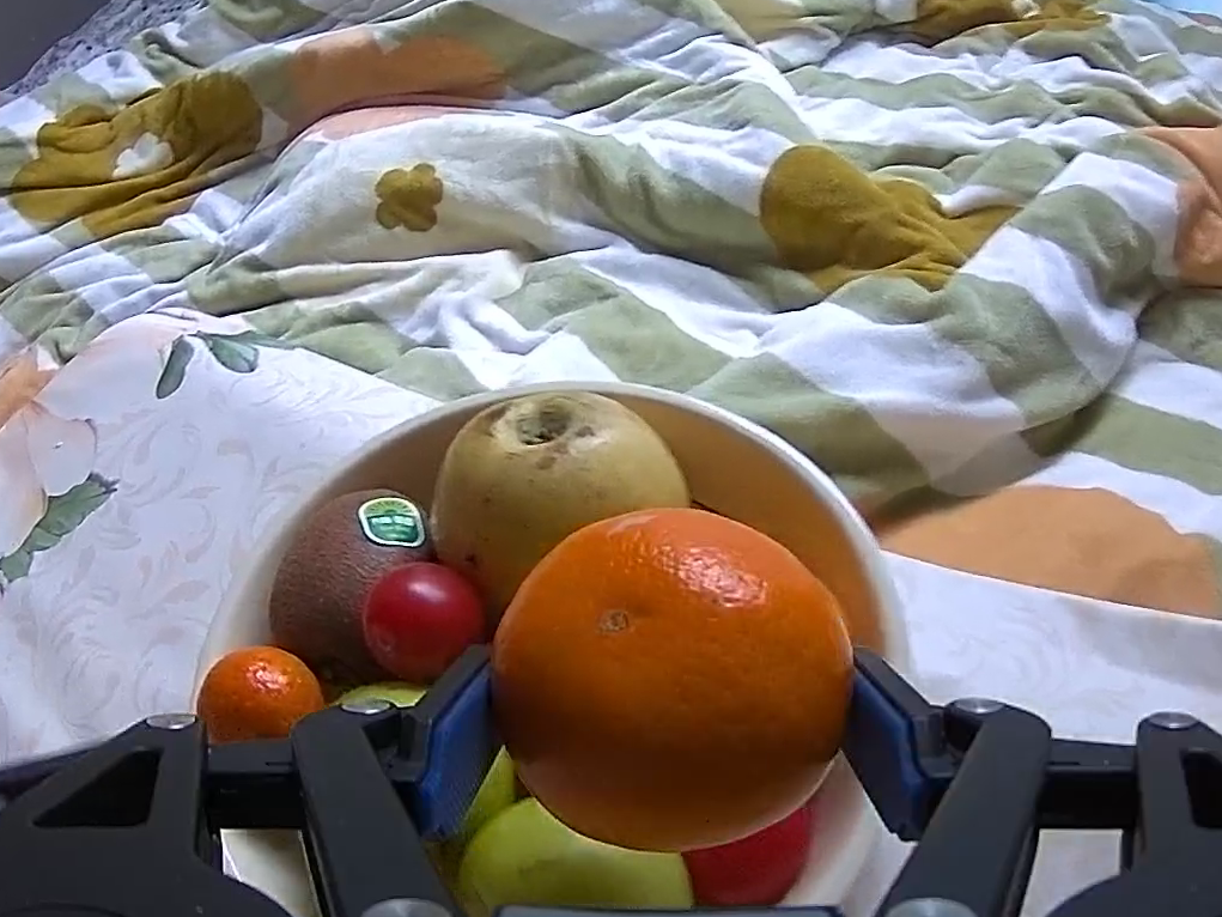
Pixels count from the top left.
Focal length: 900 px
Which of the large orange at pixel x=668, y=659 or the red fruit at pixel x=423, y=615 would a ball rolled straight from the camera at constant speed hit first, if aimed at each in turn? the large orange
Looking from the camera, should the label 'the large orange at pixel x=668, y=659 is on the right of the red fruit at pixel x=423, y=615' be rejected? no
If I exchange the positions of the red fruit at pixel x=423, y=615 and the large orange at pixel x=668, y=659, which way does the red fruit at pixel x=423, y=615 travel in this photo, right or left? right
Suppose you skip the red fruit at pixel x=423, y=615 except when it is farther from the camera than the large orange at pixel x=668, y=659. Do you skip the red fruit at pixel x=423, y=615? no
